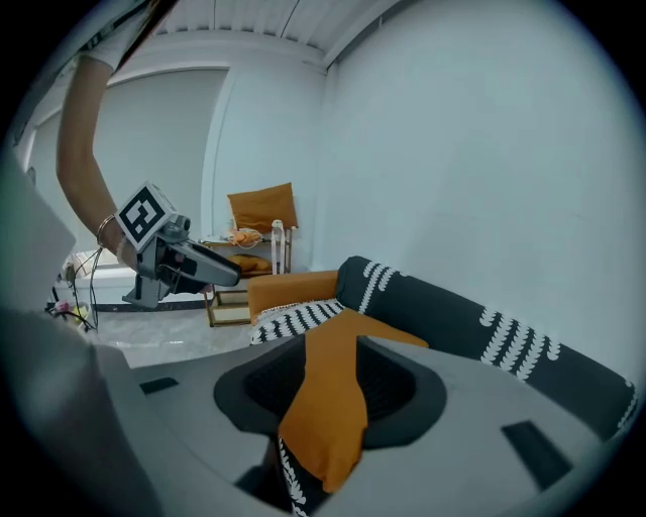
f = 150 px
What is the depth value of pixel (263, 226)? 129.8 centimetres
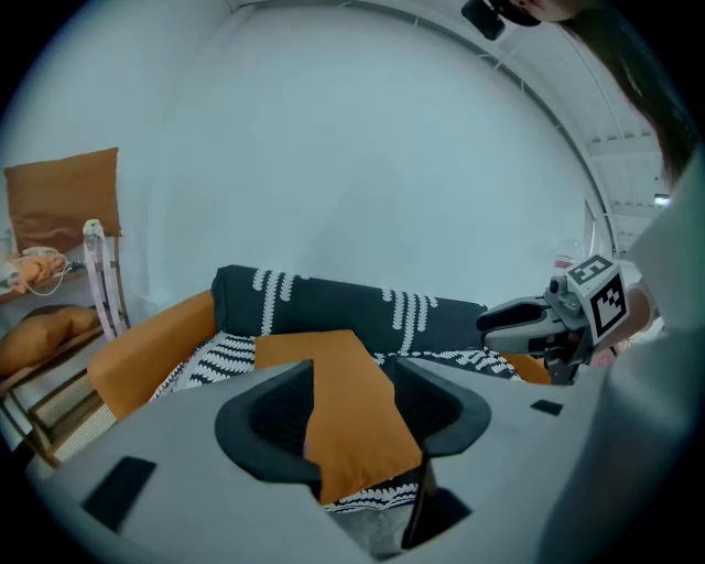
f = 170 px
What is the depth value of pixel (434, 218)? 78.9 centimetres
